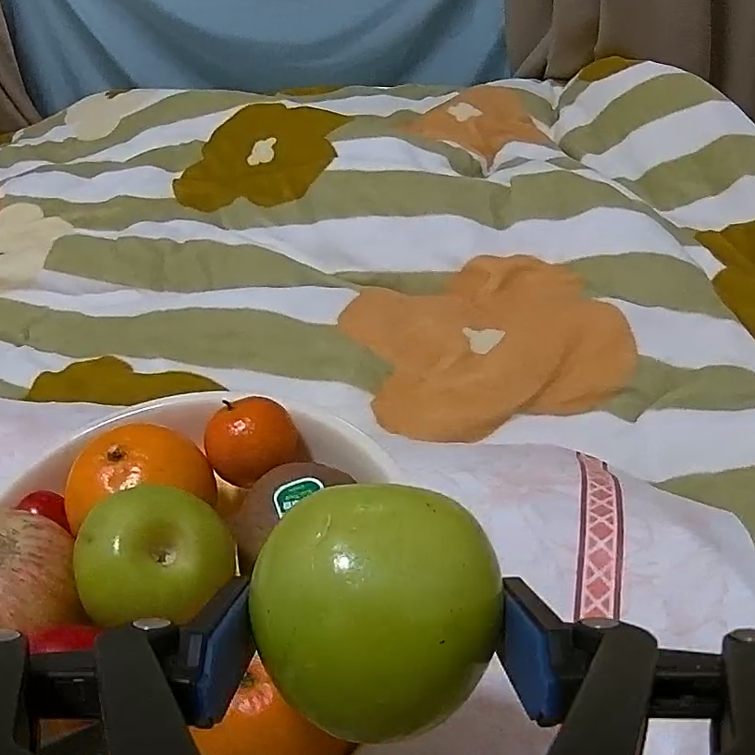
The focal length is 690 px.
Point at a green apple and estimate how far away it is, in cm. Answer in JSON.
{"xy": [377, 587], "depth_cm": 11.5}
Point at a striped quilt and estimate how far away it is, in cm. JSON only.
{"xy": [593, 266], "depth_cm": 66.2}
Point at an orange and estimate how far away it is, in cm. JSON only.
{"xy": [120, 457], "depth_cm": 24.8}
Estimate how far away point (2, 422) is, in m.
0.36
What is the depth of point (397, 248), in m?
0.73
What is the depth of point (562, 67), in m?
1.04
